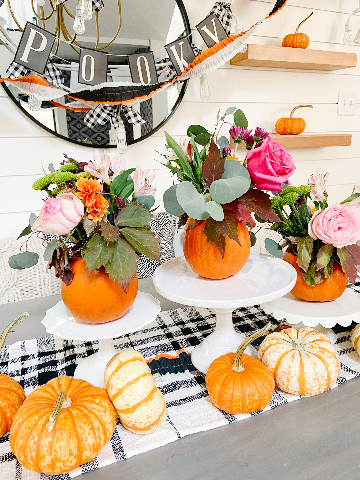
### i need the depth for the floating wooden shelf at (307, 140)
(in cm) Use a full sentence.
From the viewpoint of this photo, the floating wooden shelf at (307, 140) is 227.2 cm away.

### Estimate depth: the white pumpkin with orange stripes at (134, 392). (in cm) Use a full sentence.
Looking through the camera, the white pumpkin with orange stripes at (134, 392) is about 74.4 cm away.

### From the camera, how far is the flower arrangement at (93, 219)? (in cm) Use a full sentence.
Measured from the camera, the flower arrangement at (93, 219) is 79.9 cm away.

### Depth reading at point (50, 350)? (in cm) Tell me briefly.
The camera is separated from point (50, 350) by 102.9 cm.

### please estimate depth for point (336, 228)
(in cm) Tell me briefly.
The range from the camera to point (336, 228) is 91.6 cm.

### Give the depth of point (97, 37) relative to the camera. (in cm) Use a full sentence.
From the viewpoint of this photo, point (97, 37) is 184.3 cm away.

